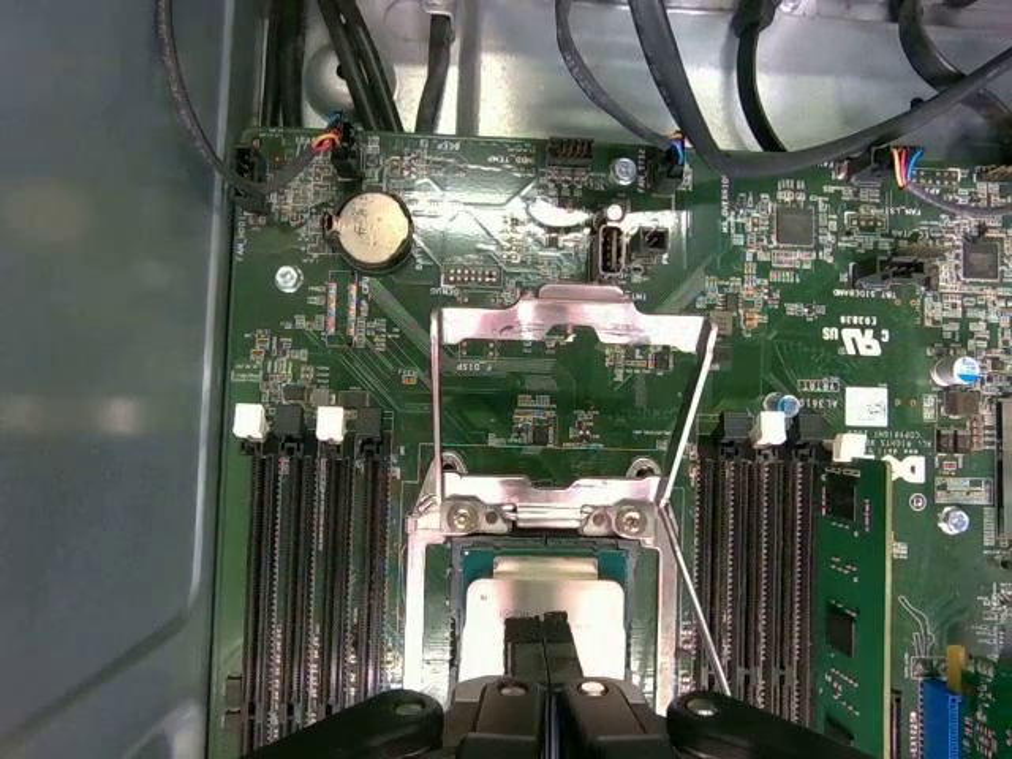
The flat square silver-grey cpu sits seven inches from the camera.
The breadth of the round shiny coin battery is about one inch.
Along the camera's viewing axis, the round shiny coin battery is seven inches out.
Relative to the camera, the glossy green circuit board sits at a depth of seven inches.
